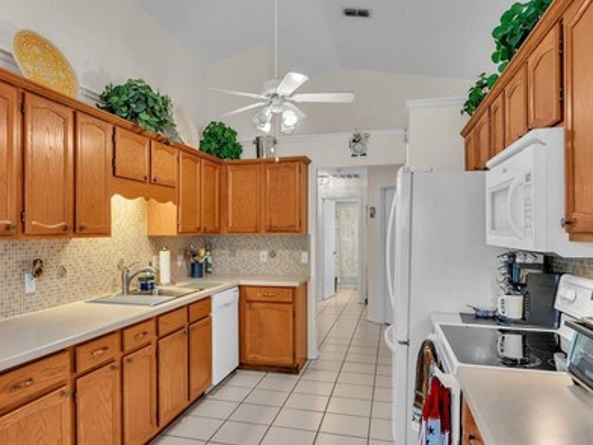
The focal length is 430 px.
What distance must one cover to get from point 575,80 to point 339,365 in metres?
3.55

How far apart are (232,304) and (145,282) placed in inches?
38.4

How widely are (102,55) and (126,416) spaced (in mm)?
2545

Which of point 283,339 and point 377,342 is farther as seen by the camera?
point 377,342

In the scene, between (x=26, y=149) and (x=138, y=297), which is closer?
(x=26, y=149)

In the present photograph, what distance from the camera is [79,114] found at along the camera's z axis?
2.39 metres

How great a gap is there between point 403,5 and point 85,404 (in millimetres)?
3736

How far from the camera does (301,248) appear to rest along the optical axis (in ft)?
15.1

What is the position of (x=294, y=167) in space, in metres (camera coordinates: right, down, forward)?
(-0.04, -0.56, 4.41)

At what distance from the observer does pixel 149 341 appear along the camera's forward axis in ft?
8.59

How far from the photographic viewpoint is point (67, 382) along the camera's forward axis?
191 centimetres

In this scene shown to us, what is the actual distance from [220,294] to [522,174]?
8.54 feet

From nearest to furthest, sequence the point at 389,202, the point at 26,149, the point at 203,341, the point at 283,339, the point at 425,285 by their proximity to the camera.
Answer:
1. the point at 26,149
2. the point at 425,285
3. the point at 203,341
4. the point at 283,339
5. the point at 389,202

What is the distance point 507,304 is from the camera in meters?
2.41

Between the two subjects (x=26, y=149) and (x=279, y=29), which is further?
(x=279, y=29)

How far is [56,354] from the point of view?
1849 mm

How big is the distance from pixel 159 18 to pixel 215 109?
127 cm

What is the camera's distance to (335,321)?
6.50 metres

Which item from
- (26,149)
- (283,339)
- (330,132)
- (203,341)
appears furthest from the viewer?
(330,132)

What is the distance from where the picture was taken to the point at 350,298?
8.56 meters

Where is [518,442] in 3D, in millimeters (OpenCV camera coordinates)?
(531, 535, 1092)

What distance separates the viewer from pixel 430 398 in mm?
1996

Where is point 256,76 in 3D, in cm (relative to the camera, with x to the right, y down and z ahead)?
(-48, -168, 495)
